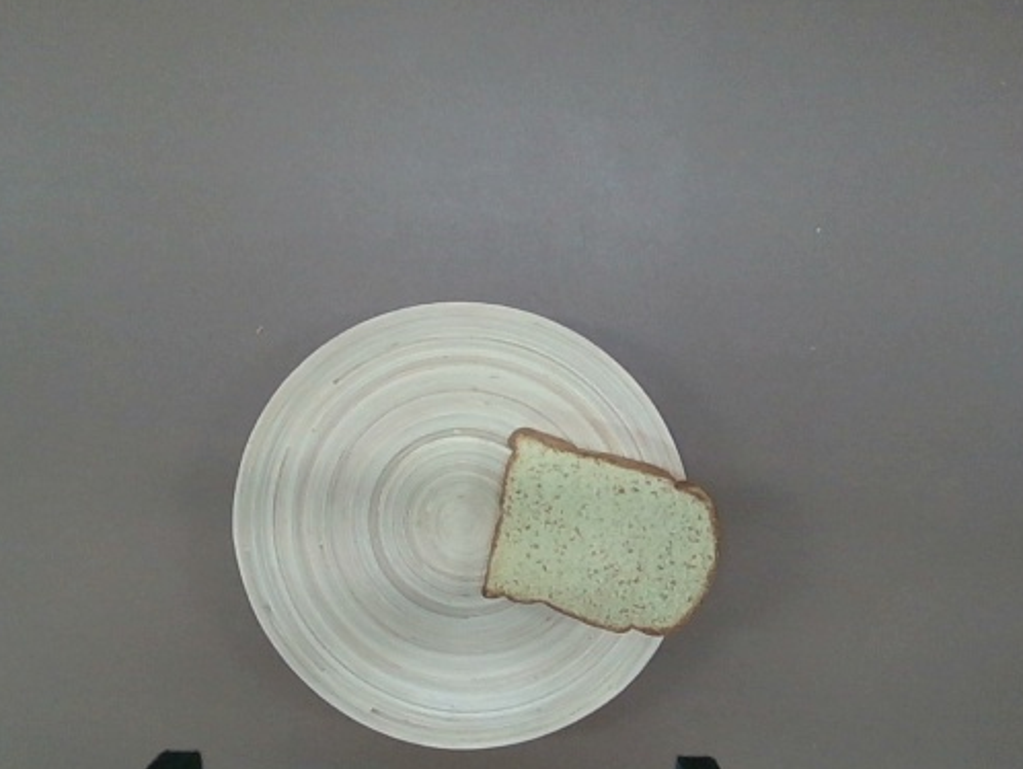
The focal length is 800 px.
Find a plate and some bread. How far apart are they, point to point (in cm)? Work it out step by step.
Plate: pixel (374, 451), depth: about 53.7 cm
Bread: pixel (607, 541), depth: about 50.7 cm
Offset in the image plane: about 16.3 cm
Depth offset = 53.7 - 50.7 = 3.0 cm
Straight-line distance = sqrt(offset in the image plane^2 + depth offset^2) = sqrt(16.3^2 + 3.0^2) = 16.6 cm
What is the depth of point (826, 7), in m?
0.48
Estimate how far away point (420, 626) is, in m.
0.56
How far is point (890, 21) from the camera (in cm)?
48.4
